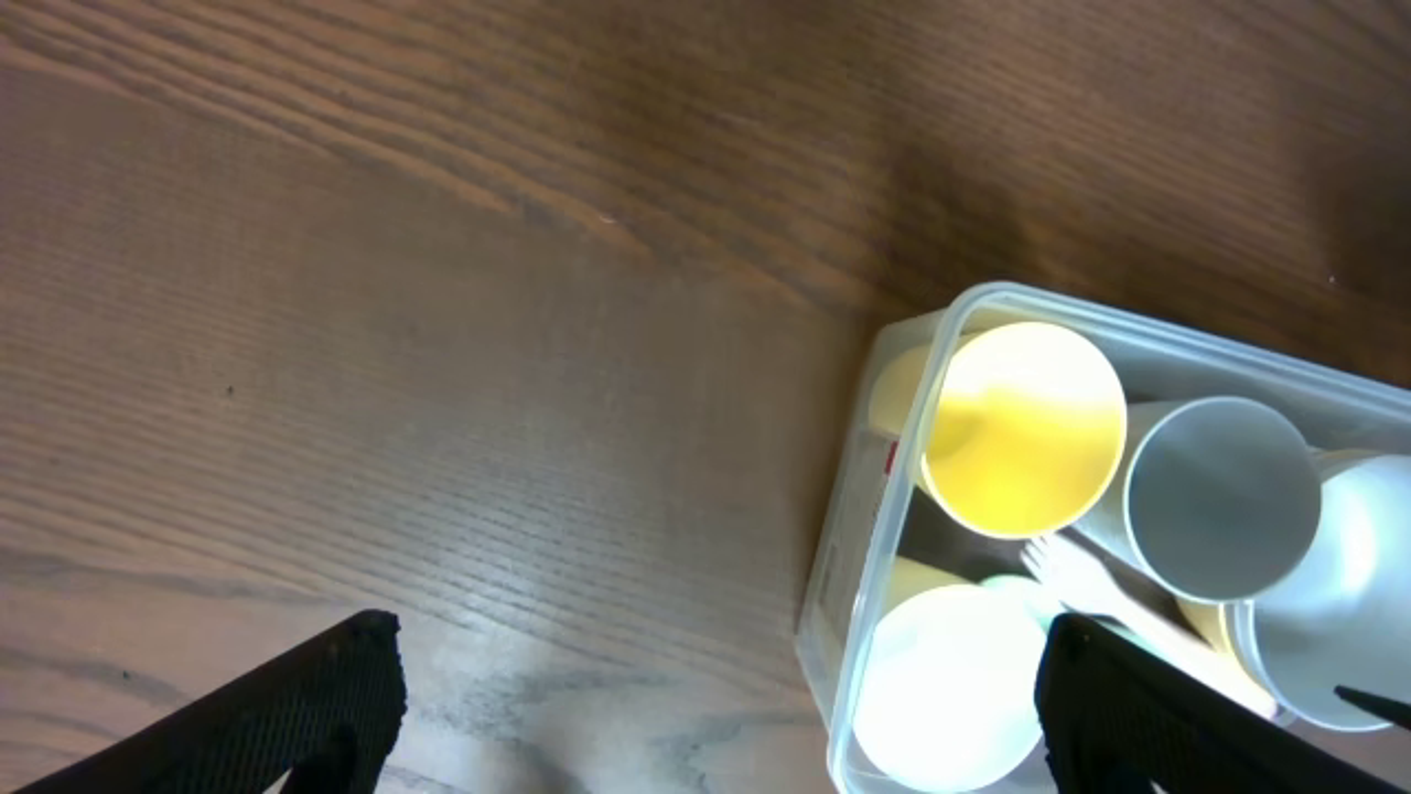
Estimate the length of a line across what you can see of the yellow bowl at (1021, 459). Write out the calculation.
Real size ≈ 7.6 cm
Edge pixels: (999, 536), (1057, 328)
Size in the image = √((1057 - 999)² + (536 - 328)²) = 216 px
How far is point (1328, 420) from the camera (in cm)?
28.8
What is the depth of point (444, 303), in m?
0.306
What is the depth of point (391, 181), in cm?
29.9
